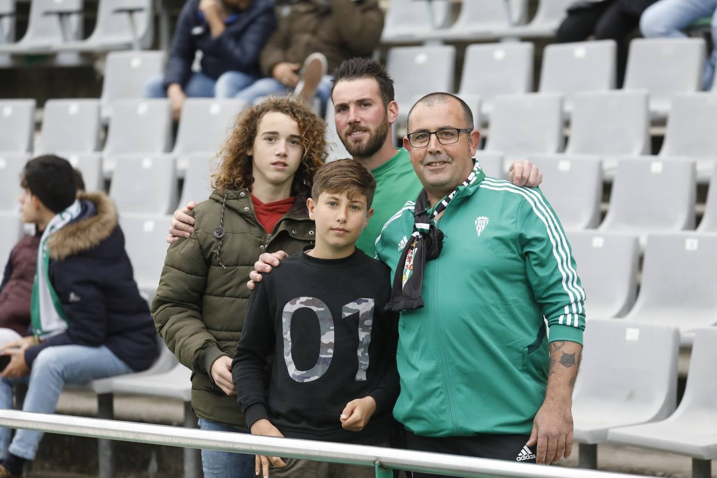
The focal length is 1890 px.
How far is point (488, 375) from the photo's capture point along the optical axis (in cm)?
392

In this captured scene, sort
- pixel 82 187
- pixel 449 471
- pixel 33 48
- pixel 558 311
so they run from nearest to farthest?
pixel 449 471 < pixel 558 311 < pixel 82 187 < pixel 33 48

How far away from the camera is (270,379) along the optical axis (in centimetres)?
431

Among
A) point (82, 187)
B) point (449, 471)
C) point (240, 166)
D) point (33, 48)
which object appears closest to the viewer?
point (449, 471)

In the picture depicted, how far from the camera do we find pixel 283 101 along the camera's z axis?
4.71m

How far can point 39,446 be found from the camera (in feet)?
28.1

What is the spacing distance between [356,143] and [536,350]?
1046mm

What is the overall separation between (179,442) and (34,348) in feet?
14.2

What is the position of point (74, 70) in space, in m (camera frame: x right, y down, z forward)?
(-2.40, -1.43, 16.02)

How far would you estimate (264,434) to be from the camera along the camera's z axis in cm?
407

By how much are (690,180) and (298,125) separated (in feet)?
13.6

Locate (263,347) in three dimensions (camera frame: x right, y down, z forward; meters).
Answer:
(-0.21, 0.24, 4.26)

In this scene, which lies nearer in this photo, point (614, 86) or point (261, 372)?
point (261, 372)

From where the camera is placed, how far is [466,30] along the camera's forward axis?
13312mm

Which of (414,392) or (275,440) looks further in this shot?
(414,392)

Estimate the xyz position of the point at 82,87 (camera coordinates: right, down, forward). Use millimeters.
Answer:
(-2333, -1282, 15992)

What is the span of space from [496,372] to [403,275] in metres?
0.32

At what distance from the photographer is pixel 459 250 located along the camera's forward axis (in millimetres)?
3977

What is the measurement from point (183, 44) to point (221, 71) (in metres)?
0.30

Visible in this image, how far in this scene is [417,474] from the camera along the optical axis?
4.10m

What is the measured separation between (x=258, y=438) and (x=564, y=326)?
0.88 m

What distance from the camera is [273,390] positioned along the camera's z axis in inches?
166
